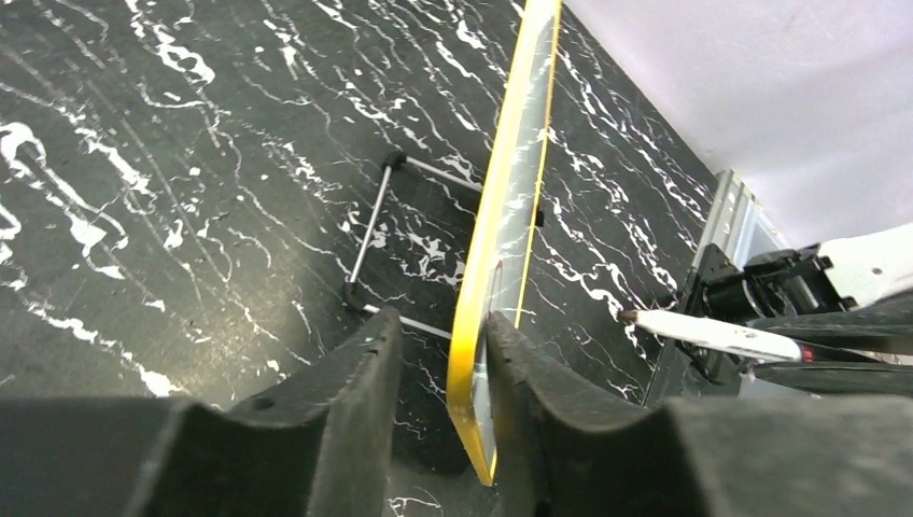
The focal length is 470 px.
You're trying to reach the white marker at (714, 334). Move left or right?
right
